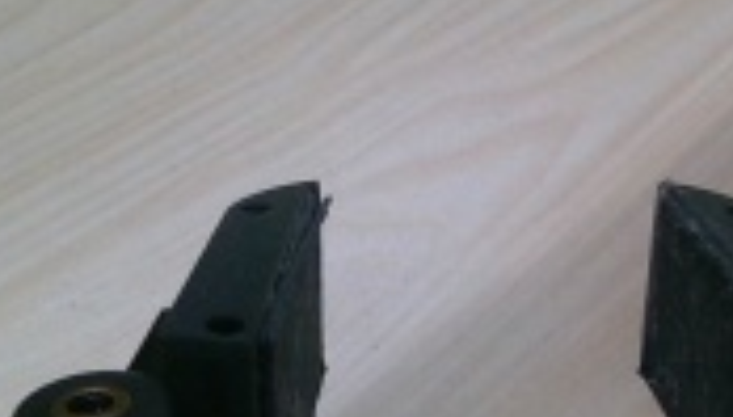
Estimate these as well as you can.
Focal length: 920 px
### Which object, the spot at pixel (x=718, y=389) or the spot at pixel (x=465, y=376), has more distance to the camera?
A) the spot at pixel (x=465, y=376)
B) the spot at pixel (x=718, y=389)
A)

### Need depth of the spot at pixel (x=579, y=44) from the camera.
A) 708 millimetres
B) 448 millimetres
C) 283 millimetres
C)

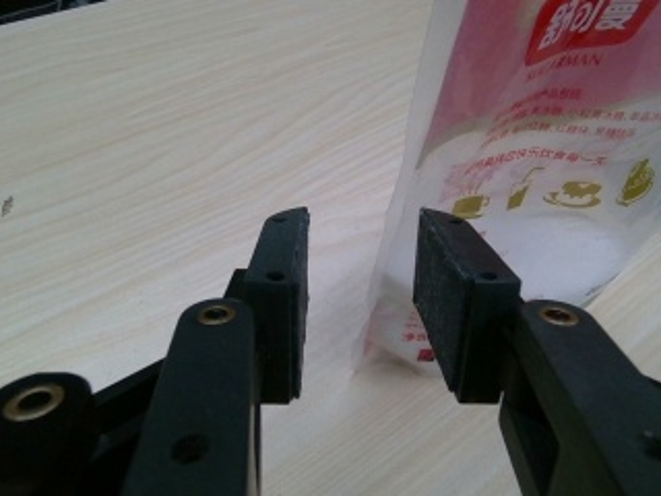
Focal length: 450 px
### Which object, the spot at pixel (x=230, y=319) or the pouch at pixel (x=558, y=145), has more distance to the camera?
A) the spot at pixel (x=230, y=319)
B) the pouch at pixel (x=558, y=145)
B)

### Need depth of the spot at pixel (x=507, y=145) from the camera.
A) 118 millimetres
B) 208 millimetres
A)

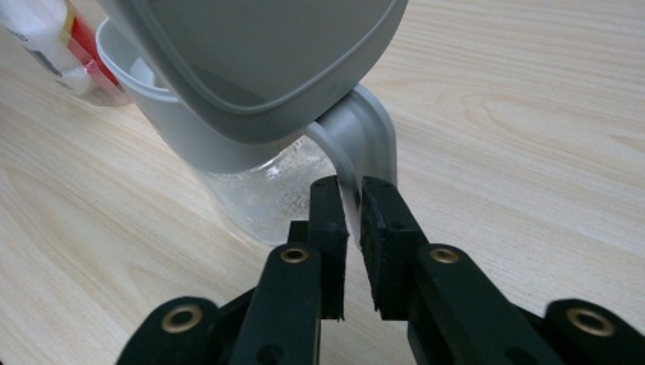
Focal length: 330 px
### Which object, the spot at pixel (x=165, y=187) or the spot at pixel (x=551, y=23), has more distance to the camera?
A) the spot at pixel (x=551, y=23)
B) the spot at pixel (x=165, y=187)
A)

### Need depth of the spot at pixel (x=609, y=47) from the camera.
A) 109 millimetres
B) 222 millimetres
B)

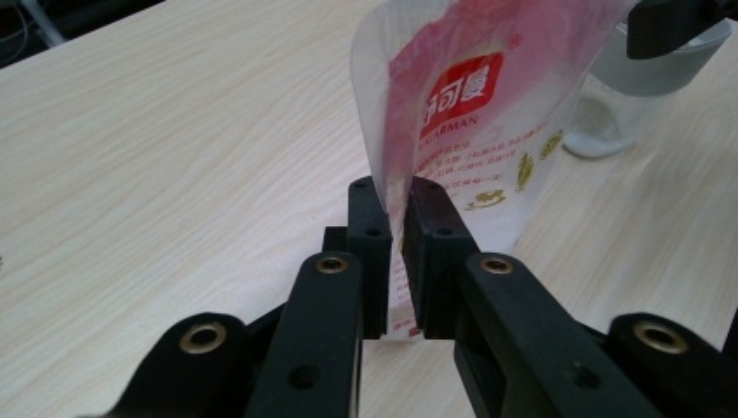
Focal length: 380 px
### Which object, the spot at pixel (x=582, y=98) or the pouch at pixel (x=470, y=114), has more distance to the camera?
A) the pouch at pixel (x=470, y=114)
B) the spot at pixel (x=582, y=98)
B)

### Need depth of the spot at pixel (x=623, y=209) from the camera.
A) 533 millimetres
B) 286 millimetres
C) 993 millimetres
B)

